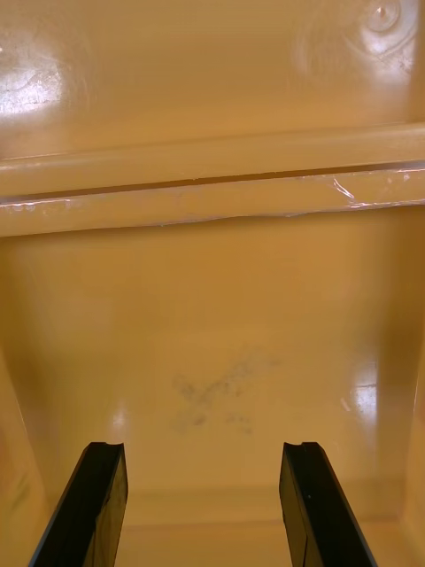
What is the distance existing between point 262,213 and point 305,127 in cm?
8.4

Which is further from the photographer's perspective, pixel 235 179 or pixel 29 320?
pixel 29 320

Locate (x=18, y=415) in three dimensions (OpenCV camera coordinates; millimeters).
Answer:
(-144, 102, 266)

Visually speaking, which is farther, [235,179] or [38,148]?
[38,148]

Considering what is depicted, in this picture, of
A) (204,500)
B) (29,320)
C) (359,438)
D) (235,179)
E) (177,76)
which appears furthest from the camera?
(204,500)

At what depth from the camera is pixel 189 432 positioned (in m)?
0.271

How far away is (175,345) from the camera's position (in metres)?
0.247

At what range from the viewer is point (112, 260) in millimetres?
228

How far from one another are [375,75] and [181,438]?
0.276 meters

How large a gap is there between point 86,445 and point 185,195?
22.5 cm

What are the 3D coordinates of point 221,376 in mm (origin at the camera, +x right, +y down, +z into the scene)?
(12, 68, 255)

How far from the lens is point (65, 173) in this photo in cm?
15.0

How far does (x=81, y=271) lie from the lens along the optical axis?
0.231m

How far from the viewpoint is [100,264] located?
9.02 inches

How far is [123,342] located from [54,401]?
0.076 m

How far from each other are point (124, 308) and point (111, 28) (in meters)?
0.164

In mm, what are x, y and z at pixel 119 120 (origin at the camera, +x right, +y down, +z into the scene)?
(-50, -95, 202)

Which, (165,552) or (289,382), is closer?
(289,382)

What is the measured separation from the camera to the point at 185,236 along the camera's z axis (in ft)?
0.731

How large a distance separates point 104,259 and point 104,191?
83 mm

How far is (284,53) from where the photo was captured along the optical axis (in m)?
0.190

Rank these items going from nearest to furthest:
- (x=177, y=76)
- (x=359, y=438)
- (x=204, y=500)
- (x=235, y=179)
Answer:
1. (x=235, y=179)
2. (x=177, y=76)
3. (x=359, y=438)
4. (x=204, y=500)

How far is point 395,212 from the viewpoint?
0.713ft
